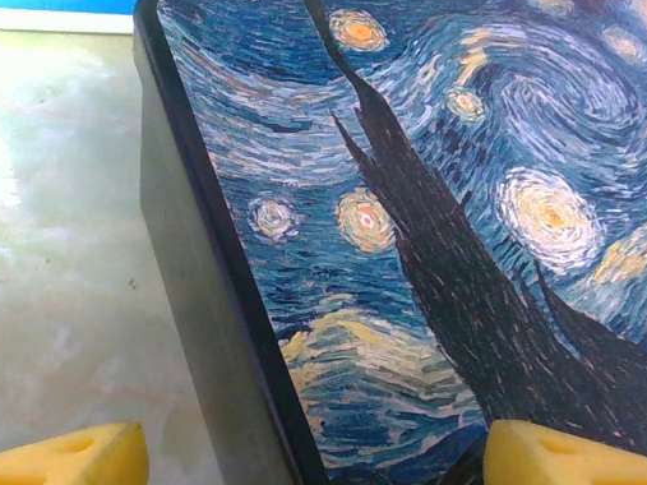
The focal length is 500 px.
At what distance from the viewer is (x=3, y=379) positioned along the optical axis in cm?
14.7

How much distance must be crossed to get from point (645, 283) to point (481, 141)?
56 millimetres

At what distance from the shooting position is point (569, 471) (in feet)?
0.230

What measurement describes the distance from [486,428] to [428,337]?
0.021m

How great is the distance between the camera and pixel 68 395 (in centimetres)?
15.1

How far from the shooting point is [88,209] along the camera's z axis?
0.183 metres

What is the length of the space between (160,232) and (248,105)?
0.065m

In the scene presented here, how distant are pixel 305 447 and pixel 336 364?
1.6 cm

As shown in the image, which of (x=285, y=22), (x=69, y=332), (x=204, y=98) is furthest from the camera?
(x=69, y=332)

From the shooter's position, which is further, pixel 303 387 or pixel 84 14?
pixel 84 14

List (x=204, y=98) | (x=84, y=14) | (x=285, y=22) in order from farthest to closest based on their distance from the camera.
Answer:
(x=84, y=14)
(x=285, y=22)
(x=204, y=98)

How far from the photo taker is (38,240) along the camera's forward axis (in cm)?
17.1

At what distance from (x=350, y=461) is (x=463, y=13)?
0.143 meters

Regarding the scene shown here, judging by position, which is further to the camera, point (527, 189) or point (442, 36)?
point (442, 36)

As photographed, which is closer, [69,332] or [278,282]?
[278,282]

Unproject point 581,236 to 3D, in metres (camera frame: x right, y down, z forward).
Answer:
(0.067, -0.001, 0.132)

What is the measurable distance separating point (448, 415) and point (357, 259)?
36mm

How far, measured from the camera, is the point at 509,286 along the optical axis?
11.6 cm

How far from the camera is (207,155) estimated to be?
0.353ft

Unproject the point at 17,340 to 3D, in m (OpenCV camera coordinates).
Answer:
(-0.097, 0.031, 0.154)

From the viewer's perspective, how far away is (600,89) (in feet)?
0.555

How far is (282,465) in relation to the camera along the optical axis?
8.5 centimetres

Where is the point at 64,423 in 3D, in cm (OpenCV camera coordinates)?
(-7.9, 5.5, 14.7)
